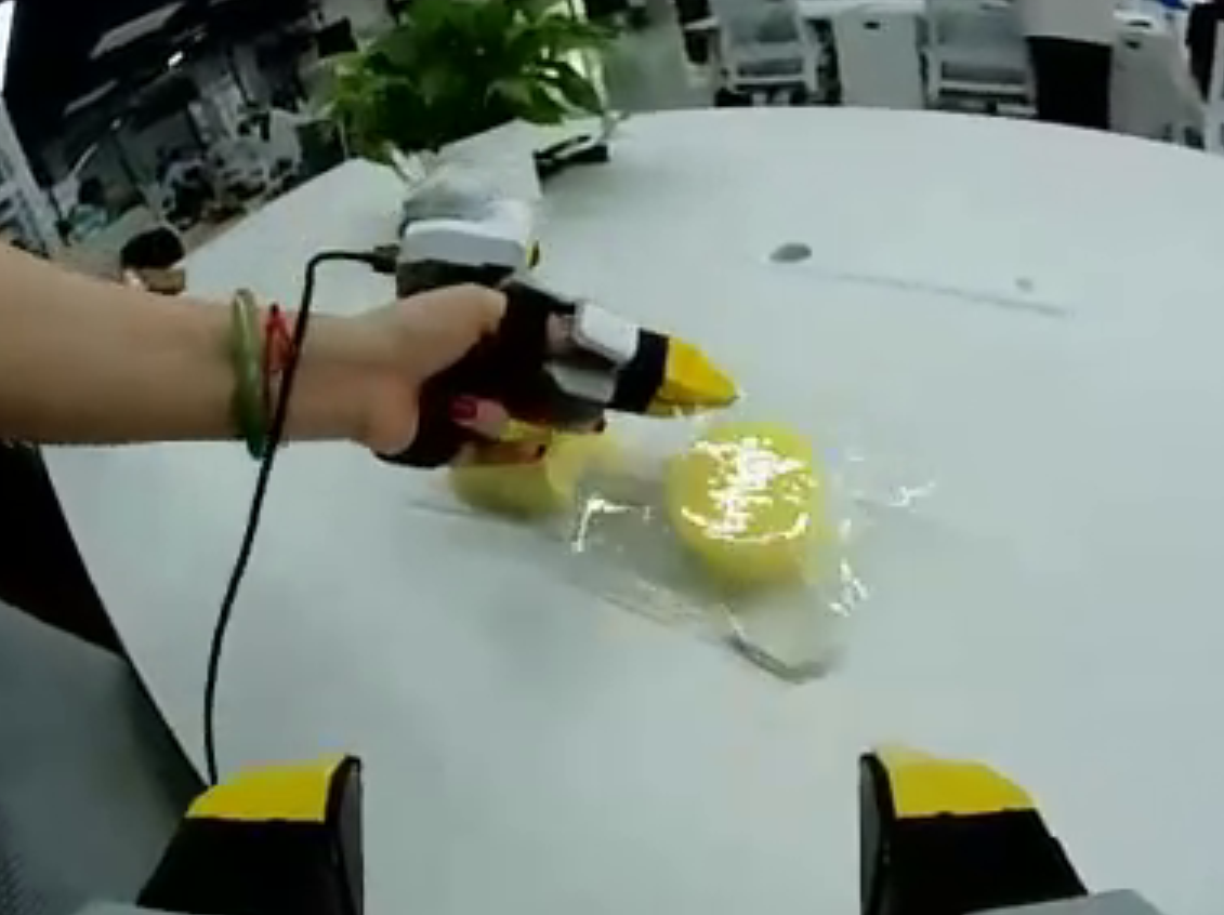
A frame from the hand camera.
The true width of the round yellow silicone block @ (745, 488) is 2.9 inches.
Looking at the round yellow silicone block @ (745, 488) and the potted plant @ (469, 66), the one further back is the potted plant.
